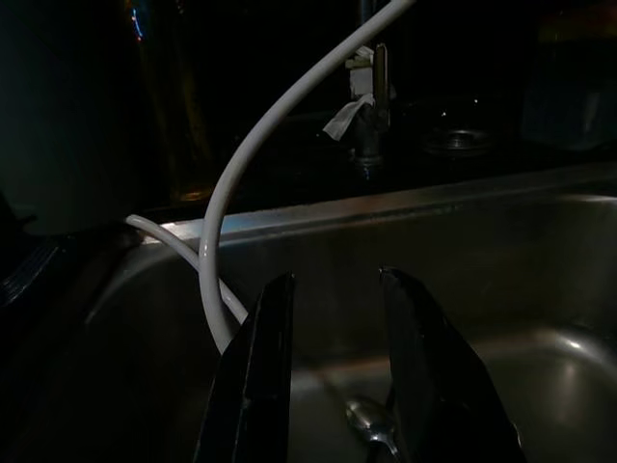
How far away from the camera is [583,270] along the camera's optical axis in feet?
1.28

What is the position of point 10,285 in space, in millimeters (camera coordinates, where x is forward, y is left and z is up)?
(258, 199, -39)

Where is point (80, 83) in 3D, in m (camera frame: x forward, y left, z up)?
(0.298, 0.175, 0.110)

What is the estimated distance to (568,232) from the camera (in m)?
0.38

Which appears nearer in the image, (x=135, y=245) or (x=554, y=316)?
(x=135, y=245)

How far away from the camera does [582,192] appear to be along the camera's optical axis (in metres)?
0.38

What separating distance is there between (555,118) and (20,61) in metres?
0.47

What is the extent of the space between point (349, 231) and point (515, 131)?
0.769 feet

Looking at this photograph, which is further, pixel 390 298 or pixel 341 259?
pixel 341 259

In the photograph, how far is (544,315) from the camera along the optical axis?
424 mm

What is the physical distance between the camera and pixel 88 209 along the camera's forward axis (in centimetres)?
32.9

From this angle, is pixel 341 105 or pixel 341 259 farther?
pixel 341 105

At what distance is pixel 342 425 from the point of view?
0.39 metres

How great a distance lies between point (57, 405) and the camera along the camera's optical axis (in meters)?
0.24

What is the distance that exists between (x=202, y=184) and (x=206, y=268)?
18.2cm

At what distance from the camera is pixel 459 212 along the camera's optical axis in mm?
375

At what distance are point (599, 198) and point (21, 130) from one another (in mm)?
501

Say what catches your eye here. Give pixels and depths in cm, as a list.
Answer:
- spoon bowl (372, 420): 38.8 cm
